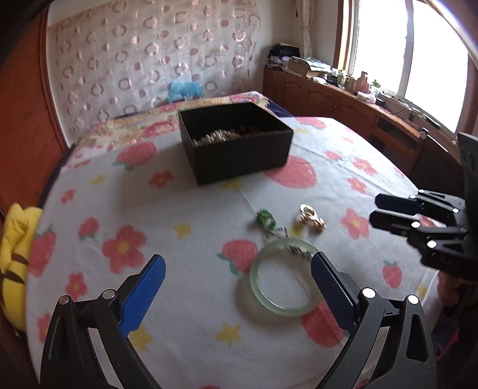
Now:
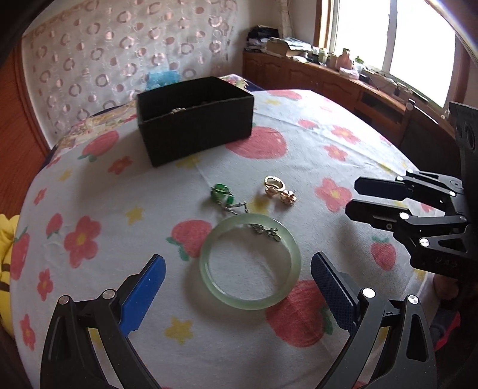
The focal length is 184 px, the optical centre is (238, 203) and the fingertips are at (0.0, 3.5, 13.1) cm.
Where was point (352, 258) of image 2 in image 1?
[366, 277]
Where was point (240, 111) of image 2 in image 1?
[280, 144]
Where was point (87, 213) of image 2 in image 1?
[129, 222]
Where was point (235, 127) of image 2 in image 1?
[274, 156]
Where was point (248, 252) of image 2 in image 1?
[288, 270]
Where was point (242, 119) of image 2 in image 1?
[281, 150]
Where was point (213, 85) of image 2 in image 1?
[254, 114]
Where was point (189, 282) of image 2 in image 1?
[239, 292]
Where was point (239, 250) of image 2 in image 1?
[281, 267]
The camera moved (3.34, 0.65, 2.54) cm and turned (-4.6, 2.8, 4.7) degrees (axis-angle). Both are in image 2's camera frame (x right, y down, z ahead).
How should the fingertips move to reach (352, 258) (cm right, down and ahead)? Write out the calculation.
Match in image 1: (366, 277)
Lens distortion: too large to triangulate
Depth ≈ 12.7 cm
Right of the camera ≈ 9.4 cm
Down from the camera ≈ 4.6 cm
From the fingertips = (right, down, depth) − fingertips = (9.4, 4.6, 12.7) − (0.0, 3.5, 13.1) = (9.4, 1.1, -0.4) cm
Between the fingers? no
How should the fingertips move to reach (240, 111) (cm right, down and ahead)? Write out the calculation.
Match in image 1: (280, 144)
Lens distortion: too large to triangulate
Depth ≈ 18.7 cm
Right of the camera ≈ 0.1 cm
Down from the camera ≈ -10.2 cm
From the fingertips = (right, down, depth) − fingertips = (0.1, -10.2, 18.7) − (0.0, 3.5, 13.1) = (0.1, -13.7, 5.6) cm
Between the fingers? no
